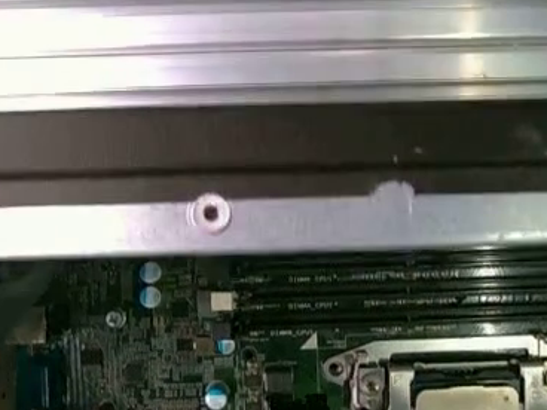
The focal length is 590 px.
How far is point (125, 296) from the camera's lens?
0.220 m

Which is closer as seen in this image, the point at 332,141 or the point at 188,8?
the point at 332,141

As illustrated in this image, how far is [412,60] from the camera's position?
0.832ft

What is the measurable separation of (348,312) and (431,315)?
31mm

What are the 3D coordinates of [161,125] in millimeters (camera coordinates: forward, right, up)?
(73, -14, 10)

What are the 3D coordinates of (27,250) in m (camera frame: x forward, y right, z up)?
(0.074, -0.031, -0.006)

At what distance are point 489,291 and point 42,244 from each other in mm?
188

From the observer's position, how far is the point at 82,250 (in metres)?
0.074

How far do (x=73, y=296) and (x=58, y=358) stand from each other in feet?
0.077

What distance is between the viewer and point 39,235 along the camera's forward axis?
2.89 inches

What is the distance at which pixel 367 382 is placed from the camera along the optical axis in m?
0.217

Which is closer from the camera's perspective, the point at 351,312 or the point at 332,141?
the point at 332,141

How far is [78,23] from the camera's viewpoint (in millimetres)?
245

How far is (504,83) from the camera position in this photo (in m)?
0.256

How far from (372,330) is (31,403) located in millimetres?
126

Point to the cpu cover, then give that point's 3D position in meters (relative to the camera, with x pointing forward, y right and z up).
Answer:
(366,404), at (0.219, 0.034, -0.074)

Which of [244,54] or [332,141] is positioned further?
[244,54]

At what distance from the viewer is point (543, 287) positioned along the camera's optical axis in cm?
22.3
